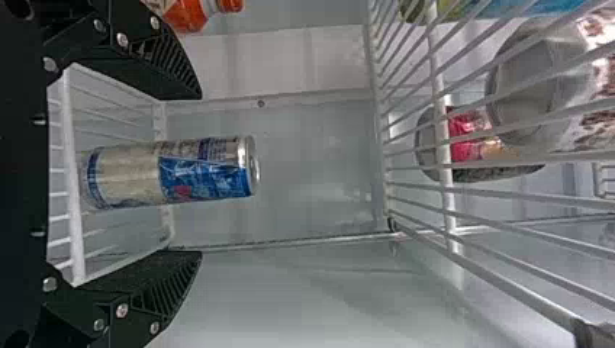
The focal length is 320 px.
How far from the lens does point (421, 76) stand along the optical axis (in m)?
0.406

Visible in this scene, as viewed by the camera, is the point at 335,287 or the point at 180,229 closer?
the point at 335,287

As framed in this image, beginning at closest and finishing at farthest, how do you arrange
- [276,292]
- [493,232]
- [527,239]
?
[276,292], [527,239], [493,232]

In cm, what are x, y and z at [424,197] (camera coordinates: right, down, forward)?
(14.8, 3.4, 41.6)

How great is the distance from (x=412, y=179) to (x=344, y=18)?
0.231 metres

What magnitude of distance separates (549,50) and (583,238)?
0.906 ft

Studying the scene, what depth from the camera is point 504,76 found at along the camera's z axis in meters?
0.160

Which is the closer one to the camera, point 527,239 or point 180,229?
point 527,239

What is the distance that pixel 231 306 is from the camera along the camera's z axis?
20.5 cm

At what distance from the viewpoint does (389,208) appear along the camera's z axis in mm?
391

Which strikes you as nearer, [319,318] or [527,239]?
[319,318]

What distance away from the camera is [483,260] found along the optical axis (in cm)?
26.7

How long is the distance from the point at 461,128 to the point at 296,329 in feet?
0.597

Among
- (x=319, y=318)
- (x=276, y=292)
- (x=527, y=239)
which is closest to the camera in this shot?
(x=319, y=318)

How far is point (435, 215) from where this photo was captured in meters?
0.410

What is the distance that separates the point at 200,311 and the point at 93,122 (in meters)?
0.303

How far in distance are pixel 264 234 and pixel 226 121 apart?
0.508 feet

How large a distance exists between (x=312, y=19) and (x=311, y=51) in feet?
0.158

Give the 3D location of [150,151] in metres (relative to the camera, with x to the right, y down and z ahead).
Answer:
(-0.127, -0.017, 0.246)

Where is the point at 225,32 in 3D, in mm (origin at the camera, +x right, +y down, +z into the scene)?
(-115, -185, 414)

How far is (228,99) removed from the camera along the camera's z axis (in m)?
0.407

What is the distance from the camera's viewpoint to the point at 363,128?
41.2cm

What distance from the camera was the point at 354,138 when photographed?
1.354 feet
